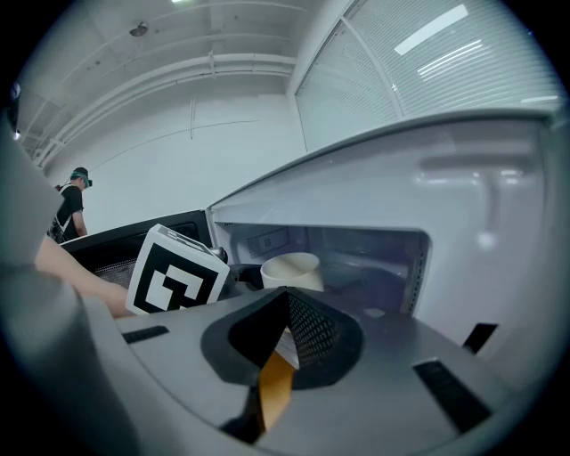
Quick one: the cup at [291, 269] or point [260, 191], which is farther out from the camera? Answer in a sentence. Measured from the camera, the farther of point [260, 191] and the cup at [291, 269] is the cup at [291, 269].
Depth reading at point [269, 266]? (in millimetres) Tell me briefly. Point [269, 266] sits 183 millimeters from the camera.
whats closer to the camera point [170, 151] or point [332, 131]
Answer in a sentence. Measured from the camera, the closer of point [170, 151] and point [332, 131] is point [332, 131].
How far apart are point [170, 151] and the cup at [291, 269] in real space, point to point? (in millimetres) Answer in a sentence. The straight-line distance between point [170, 151] and the cup at [291, 269] is 2156 millimeters.
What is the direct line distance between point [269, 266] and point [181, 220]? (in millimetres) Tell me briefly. The 3D distance between point [269, 266] and point [181, 220] comes to 187 millimeters.
